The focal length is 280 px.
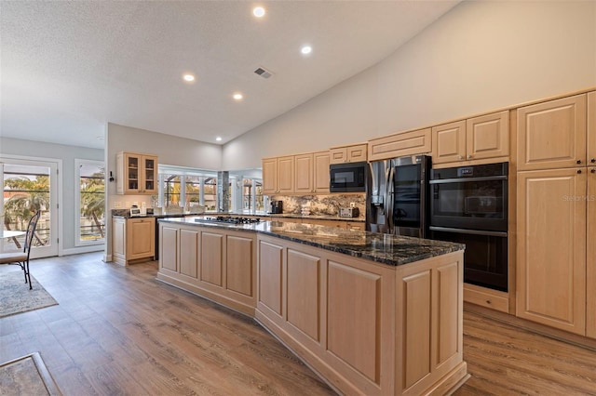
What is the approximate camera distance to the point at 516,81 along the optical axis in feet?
10.0

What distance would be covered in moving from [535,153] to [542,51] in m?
1.24

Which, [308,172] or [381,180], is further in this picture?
[308,172]

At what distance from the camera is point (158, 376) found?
191 centimetres

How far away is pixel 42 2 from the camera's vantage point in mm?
2572

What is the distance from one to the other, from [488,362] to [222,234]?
2.66 m

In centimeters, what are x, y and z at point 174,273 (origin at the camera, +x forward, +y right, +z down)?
(388, -173, 107)

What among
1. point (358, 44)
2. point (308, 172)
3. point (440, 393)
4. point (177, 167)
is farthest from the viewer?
point (177, 167)

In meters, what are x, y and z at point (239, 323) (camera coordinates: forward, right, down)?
(2.73, -0.58, 1.24)

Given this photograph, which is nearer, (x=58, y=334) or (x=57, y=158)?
(x=58, y=334)

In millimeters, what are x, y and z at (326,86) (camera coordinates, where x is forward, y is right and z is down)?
(5074, 523, -2048)

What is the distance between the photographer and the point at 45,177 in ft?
19.2

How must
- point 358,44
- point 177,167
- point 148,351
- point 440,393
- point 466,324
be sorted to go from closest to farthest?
point 440,393 < point 148,351 < point 466,324 < point 358,44 < point 177,167

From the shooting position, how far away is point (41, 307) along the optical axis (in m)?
3.14

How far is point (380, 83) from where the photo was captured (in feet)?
14.6

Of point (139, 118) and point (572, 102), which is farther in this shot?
point (139, 118)

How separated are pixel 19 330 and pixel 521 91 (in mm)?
5630

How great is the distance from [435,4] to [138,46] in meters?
3.66

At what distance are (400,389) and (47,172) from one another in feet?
24.7

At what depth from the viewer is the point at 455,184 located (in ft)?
10.1

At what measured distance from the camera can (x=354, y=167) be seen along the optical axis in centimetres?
453

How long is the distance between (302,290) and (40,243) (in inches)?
261

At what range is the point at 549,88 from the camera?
2818 millimetres
